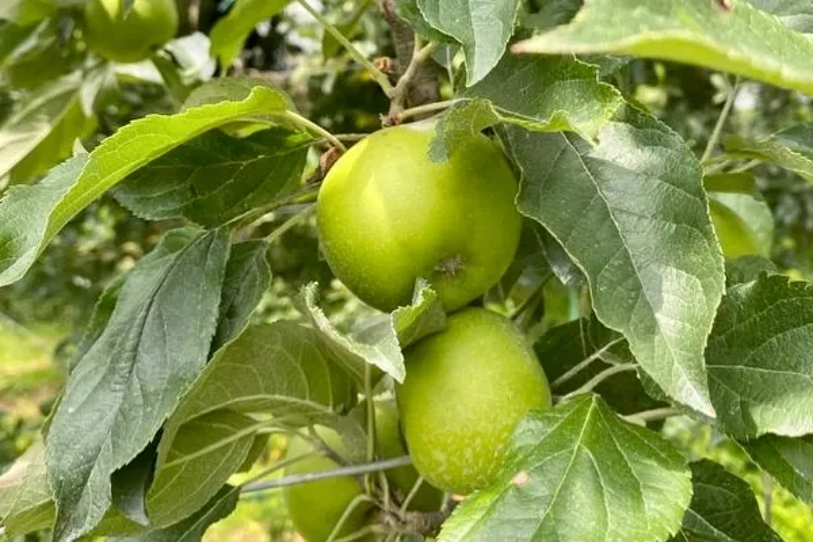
(1) Would a 10 cm slot accommodate the green apple at (418, 218) widthwise?
Solution: Yes.
(2) Need depth of the leaf at (634, 237) from the camera.
Solution: About 47.1 cm.
